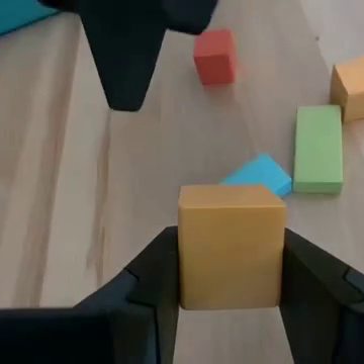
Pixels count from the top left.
[request] Tell me how much more distant the spot at 16,248 is than the spot at 125,67.
[a] 6.3 cm
[b] 13.9 cm
[reply] [b] 13.9 cm
[request] Which has the larger distance to the camera, the spot at 50,56 or the orange block located at 231,246?
[a] the spot at 50,56
[b] the orange block located at 231,246
[reply] [a] the spot at 50,56
[request] Tell me whether the spot at 227,76 is closer to the camera than the spot at 353,242.
[a] Yes
[b] No
[reply] [b] No
[request] What's the distance from my viewpoint to the spot at 352,136?
[a] 22.1 cm
[b] 14.2 cm
[reply] [a] 22.1 cm
[request] From this vantage point, how far off is the spot at 142,233?
[a] 50.1 cm
[b] 16.0 cm
[c] 34.3 cm
[d] 23.5 cm
[reply] [d] 23.5 cm
[request] What's the 3D distance the spot at 227,76 to the spot at 142,233?
[a] 7.8 cm
[b] 14.5 cm
[reply] [b] 14.5 cm
